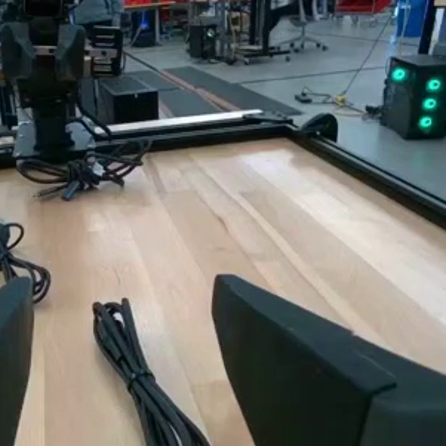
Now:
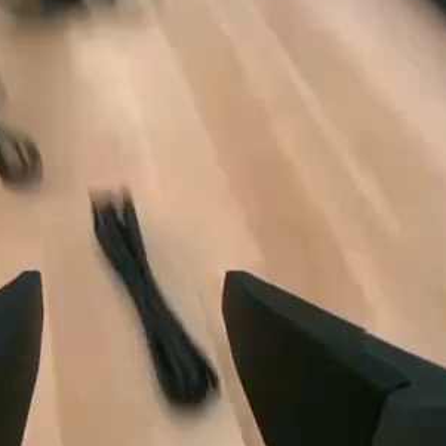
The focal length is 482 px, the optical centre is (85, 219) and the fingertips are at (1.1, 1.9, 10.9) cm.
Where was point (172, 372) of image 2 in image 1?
[166, 444]
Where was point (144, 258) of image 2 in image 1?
[139, 351]
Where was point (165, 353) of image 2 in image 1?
[158, 428]
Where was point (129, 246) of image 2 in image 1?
[127, 342]
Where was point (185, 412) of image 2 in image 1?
out of view
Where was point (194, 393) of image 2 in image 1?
out of view
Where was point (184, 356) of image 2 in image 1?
[178, 429]
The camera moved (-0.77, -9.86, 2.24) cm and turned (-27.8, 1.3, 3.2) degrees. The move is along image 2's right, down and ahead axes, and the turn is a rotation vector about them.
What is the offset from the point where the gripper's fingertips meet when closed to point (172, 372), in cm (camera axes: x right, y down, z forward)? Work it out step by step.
Same point in image 1: (166, 444)
Lens distortion: small
With the camera's turn undone = (166, 444) rotated by (27.8, -1.3, -3.2) degrees = (153, 191)
Parallax in y = 191 − 372 = -181 px
Pixels from centre = 191 − 219 = -28 px
Depth = (focal length × move down − pixels from centre × move ahead) ÷ parallax = (482 × (-9.86) − (-28) × 2.24) ÷ (-181) = (-4752.52 − (-62.72)) ÷ (-181) = -4689.8 ÷ (-181) = 25.9 cm
Right of the camera = (x − centre x) × depth ÷ focal length = (172 − 85) × 25.9 ÷ 482 = 4.7 cm
Down from the camera = (y − centre y) × depth ÷ focal length = (372 − 219) × 25.9 ÷ 482 = 8.2 cm
From the fingertips = (right, down, depth) − fingertips = (4.7, 8.2, 25.9) − (1.1, 1.9, 10.9) = (3.6, 6.3, 15.0) cm
If I closed now, would that point be between the fingertips? no
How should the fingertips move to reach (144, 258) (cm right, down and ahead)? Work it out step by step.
Same point in image 1: (139, 351)
Lens distortion: small
With the camera's turn undone = (139, 351) rotated by (27.8, -1.3, -3.2) degrees = (128, 109)
Parallax in y = 109 − 258 = -149 px
Pixels from centre = 109 − 219 = -110 px
Depth = (focal length × move down − pixels from centre × move ahead) ÷ parallax = (482 × (-9.86) − (-110) × 2.24) ÷ (-149) = (-4752.52 − (-246.4)) ÷ (-149) = -4506.12 ÷ (-149) = 30.2 cm
Right of the camera = (x − centre x) × depth ÷ focal length = (144 − 85) × 30.2 ÷ 482 = 3.7 cm
Down from the camera = (y − centre y) × depth ÷ focal length = (258 − 219) × 30.2 ÷ 482 = 2.4 cm
From the fingertips = (right, down, depth) − fingertips = (3.7, 2.4, 30.2) − (1.1, 1.9, 10.9) = (2.6, 0.5, 19.3) cm
If I closed now, would that point be between the fingertips? no
